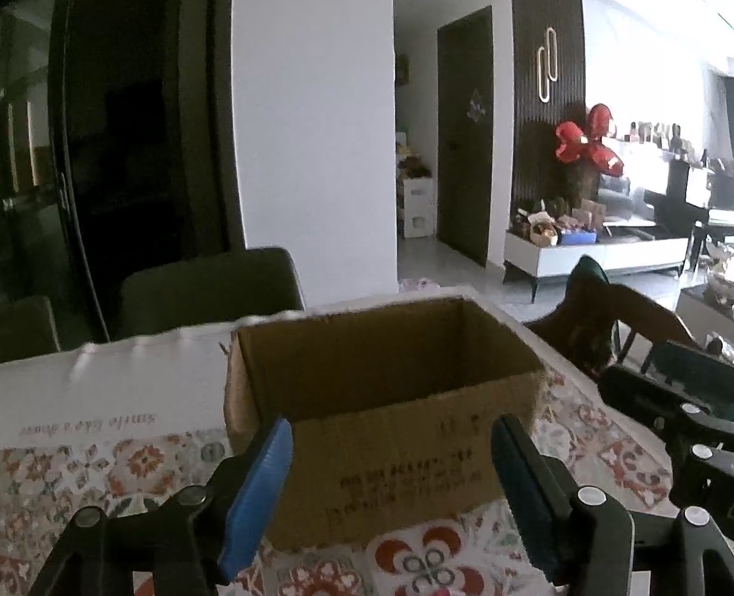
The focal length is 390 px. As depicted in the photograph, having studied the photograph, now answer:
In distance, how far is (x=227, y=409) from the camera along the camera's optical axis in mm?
232

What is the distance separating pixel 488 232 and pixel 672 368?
2.850m

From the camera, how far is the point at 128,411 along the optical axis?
45.2 centimetres

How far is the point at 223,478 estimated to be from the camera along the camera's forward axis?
83 mm

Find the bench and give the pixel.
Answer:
(19, 486)

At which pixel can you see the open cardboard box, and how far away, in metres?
[390,429], 0.236 metres

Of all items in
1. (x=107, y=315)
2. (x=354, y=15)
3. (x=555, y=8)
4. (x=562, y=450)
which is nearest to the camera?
(x=562, y=450)

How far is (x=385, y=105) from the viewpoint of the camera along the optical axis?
4.323ft

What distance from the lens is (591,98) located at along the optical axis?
88.44 inches

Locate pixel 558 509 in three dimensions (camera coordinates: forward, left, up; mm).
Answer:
(68, -42, -46)

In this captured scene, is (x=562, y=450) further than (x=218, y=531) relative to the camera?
Yes

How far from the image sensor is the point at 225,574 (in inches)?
2.33

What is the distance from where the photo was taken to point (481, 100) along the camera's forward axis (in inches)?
103.07

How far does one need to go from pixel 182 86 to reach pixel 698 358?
5.384ft

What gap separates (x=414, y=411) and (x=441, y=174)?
136.91 inches

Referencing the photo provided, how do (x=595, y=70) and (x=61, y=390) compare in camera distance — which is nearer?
(x=61, y=390)

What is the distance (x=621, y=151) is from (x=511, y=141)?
1023 millimetres

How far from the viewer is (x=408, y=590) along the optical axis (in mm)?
240

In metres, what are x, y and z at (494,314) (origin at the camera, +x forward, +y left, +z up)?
(0.667, -0.228, -0.028)
